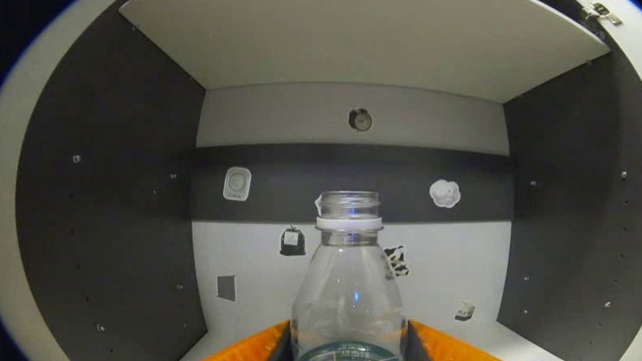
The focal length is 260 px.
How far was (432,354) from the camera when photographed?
8.5 cm

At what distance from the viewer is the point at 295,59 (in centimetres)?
29.1

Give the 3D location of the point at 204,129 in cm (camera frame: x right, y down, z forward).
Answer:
(-16.5, -8.5, 33.3)

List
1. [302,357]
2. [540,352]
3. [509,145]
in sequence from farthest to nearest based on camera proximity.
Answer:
[509,145], [540,352], [302,357]

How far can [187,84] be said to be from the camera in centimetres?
29.6

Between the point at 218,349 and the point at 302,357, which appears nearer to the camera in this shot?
the point at 302,357

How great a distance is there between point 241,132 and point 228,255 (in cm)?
18.4

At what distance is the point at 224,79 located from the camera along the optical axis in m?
0.327

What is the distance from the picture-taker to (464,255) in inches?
12.30

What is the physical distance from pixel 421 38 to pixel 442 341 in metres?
0.310

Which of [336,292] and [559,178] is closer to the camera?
[336,292]

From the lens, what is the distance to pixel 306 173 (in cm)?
32.2

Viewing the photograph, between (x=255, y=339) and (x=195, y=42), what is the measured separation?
0.322 meters

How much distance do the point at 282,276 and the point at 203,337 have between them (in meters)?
0.179

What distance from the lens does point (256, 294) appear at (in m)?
0.303

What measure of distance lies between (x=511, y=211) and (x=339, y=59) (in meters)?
0.355

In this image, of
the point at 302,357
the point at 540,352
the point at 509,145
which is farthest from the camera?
the point at 509,145

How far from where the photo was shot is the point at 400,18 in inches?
7.90

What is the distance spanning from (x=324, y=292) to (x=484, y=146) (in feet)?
1.175

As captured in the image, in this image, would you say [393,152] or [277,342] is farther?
[393,152]

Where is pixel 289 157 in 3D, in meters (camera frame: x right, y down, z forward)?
(-0.041, -0.034, 0.324)

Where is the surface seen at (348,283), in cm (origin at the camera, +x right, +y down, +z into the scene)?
(1.2, 5.2, 10.5)

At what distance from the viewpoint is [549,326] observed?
0.177 metres
